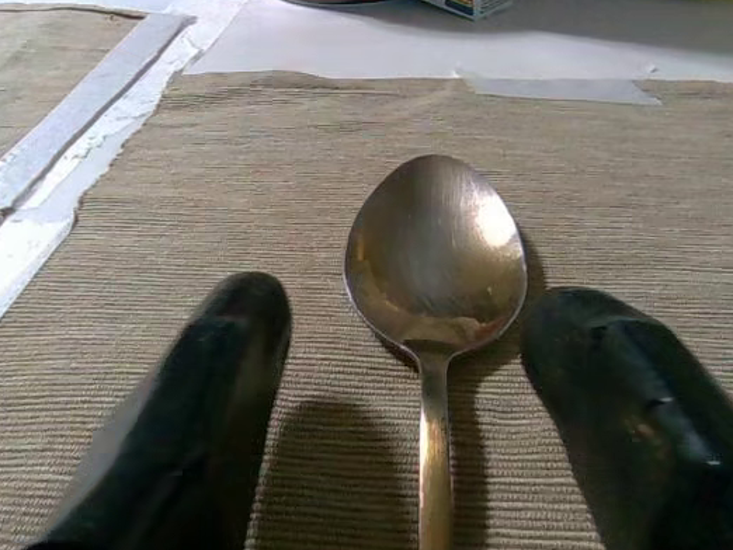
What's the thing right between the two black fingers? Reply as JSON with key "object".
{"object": "metal spoon"}
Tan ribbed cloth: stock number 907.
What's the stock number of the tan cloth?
907
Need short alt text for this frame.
Gripper fingers on either side of a spoon on ribbed tan cloth
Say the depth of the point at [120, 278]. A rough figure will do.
about 135 millimeters
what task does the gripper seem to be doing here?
Picking up a spoon
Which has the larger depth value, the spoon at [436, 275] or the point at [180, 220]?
the point at [180, 220]
